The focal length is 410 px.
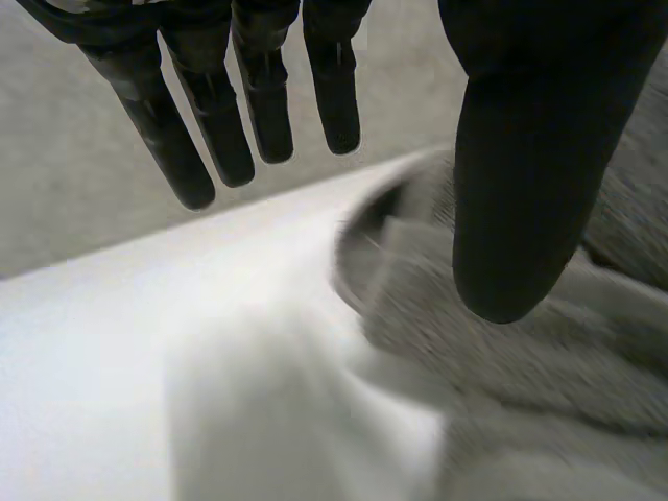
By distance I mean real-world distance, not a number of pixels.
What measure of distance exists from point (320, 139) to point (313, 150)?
0.074 feet

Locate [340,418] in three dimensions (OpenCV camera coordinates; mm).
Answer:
(5, 138, 344)

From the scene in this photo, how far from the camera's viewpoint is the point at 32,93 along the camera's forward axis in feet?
1.653

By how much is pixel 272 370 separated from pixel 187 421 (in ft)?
0.278

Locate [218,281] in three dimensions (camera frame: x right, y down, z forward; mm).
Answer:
(-140, 33, 495)

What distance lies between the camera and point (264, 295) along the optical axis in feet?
1.534

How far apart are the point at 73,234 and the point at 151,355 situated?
0.270 m

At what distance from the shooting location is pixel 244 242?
1.822 feet

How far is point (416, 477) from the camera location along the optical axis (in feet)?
0.985

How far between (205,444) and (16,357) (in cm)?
23.5

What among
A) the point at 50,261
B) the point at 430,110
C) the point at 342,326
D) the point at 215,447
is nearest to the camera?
the point at 215,447

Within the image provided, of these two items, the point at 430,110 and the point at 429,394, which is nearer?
the point at 429,394

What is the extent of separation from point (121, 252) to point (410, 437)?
45.6 cm

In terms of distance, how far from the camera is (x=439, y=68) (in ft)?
2.421

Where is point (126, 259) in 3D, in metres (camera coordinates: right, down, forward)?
(-0.280, 0.007, 0.548)

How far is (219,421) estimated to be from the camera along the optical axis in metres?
0.347

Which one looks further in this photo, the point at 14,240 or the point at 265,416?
the point at 14,240

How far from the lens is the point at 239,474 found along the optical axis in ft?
1.013

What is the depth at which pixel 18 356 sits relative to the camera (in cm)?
41.0

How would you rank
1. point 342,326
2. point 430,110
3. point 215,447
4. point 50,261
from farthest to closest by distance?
point 430,110, point 50,261, point 342,326, point 215,447

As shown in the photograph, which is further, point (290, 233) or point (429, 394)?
point (290, 233)

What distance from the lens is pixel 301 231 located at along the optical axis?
564 millimetres

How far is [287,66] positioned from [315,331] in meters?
0.423
